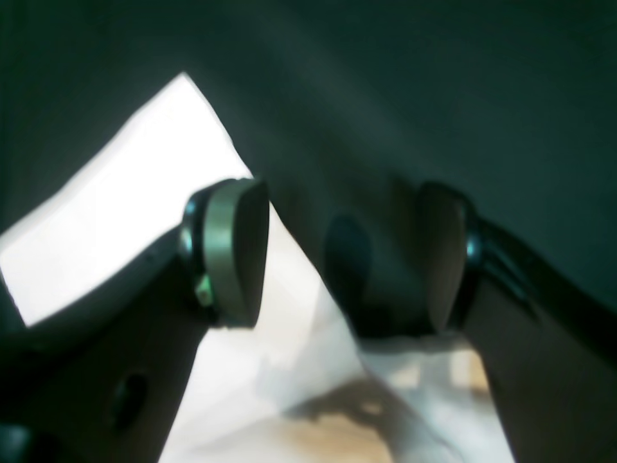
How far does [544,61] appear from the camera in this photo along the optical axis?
154mm

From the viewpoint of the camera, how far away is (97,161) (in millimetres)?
225

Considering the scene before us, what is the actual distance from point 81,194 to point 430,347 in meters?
0.22

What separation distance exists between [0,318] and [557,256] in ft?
1.11

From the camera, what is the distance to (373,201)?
0.18 meters

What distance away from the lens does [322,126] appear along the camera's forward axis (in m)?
0.19

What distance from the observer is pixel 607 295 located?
0.489 feet

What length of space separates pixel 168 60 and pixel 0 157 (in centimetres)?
13.7

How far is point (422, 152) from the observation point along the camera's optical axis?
17.2cm

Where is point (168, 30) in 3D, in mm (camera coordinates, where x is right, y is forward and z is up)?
(-80, 209, 115)

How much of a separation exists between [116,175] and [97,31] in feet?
0.29

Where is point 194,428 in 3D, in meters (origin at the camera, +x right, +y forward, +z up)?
(-0.065, 0.210, -0.114)

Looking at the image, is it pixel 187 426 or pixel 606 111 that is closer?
pixel 606 111

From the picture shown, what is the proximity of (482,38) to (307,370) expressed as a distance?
189 mm

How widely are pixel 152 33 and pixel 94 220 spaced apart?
117 mm

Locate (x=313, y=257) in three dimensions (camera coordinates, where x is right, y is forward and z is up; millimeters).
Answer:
(3, 188, -14)

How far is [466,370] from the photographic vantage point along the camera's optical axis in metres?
0.16

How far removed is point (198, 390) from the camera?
20.9 cm

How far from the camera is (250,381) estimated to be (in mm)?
200
